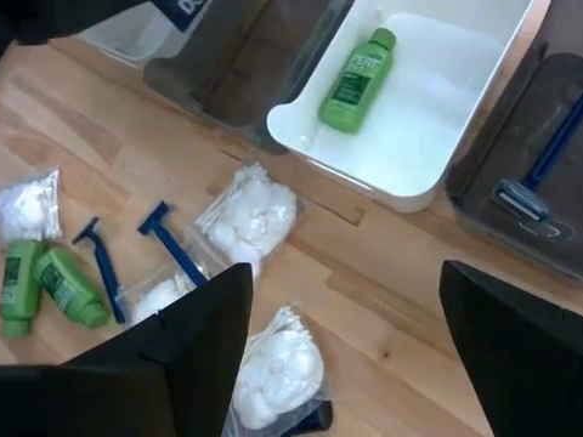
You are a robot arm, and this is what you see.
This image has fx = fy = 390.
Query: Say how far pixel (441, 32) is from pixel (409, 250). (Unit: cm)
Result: 20.6 centimeters
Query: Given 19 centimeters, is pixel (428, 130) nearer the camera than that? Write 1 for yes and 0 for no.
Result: 0
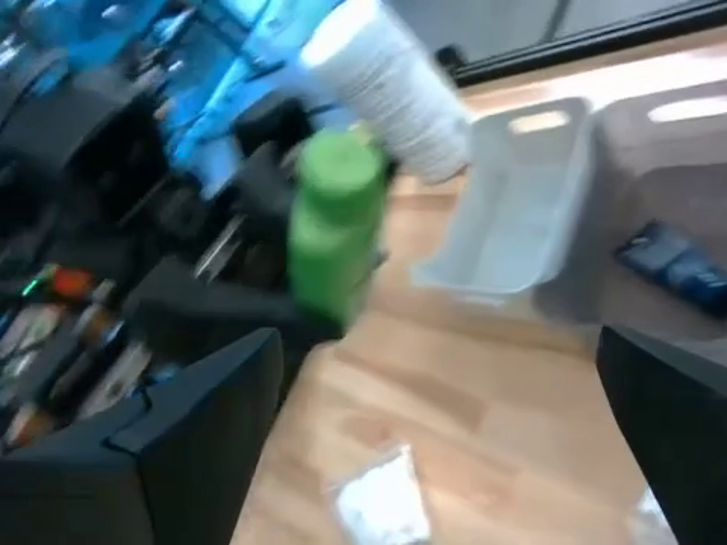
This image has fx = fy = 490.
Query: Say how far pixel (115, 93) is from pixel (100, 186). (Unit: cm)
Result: 3.8 centimeters
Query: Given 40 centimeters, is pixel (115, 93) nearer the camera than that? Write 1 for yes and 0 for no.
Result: 1
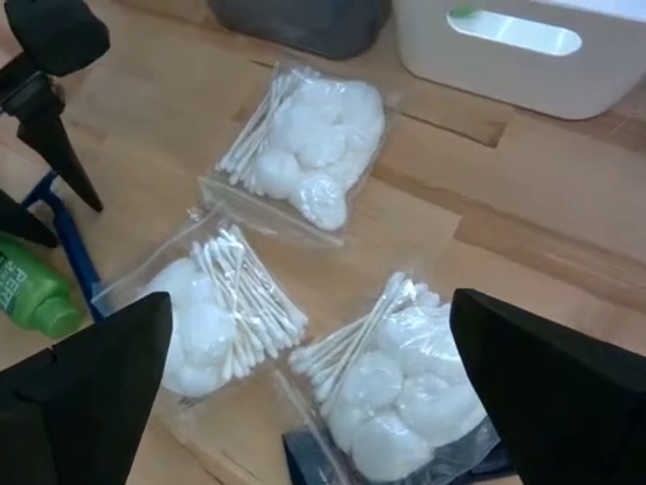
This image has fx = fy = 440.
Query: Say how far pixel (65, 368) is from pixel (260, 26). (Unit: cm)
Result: 27.4 centimeters
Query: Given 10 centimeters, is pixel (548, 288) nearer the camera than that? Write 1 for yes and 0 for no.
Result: 0
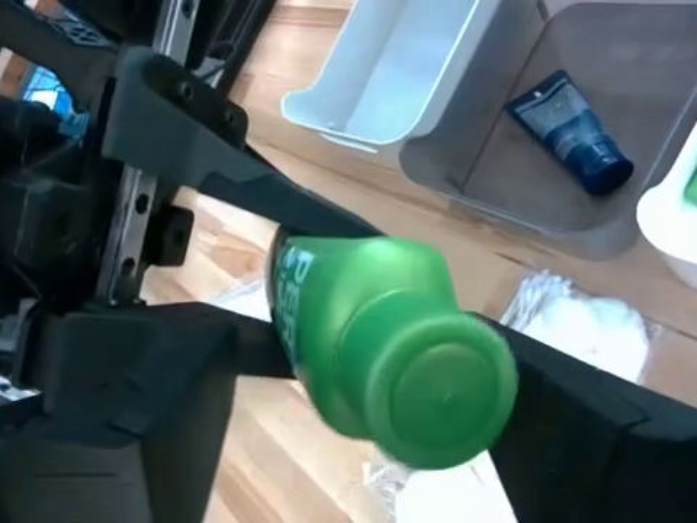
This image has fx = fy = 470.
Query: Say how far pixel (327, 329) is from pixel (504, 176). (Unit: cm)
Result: 31.3 centimeters
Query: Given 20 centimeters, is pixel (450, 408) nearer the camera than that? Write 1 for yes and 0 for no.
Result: 1
